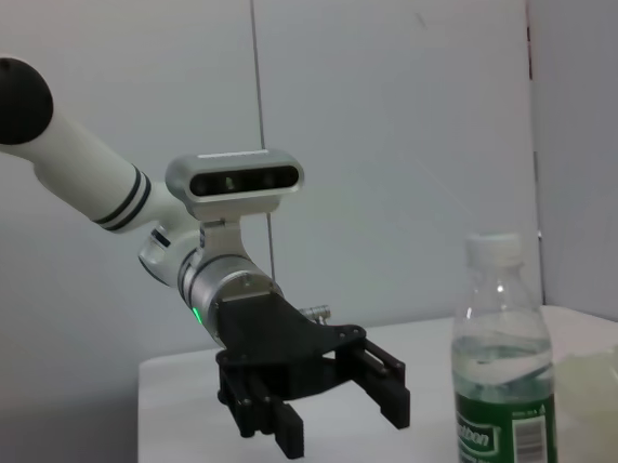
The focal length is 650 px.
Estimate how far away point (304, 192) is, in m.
0.89
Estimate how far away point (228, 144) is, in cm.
85.8
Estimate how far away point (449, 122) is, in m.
0.93
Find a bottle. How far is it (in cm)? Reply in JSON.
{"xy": [499, 376], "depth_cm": 38.4}
